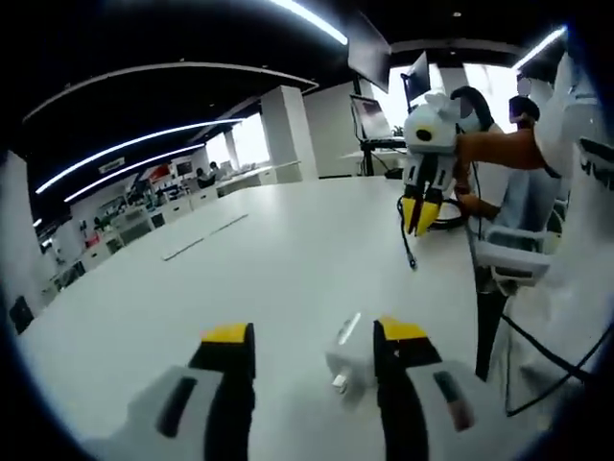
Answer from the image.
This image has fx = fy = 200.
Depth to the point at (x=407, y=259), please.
Roughly 9.5 inches.

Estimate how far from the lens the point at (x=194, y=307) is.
Roughly 9.0 inches.

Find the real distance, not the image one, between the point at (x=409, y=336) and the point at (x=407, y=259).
Roughly 7.0 inches.

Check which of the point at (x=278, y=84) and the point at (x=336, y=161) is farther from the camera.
The point at (x=336, y=161).

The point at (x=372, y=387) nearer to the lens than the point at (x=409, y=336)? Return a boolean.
False

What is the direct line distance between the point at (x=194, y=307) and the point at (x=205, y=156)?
Roughly 283.5 inches.

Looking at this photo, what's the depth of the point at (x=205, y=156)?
Roughly 234.4 inches.

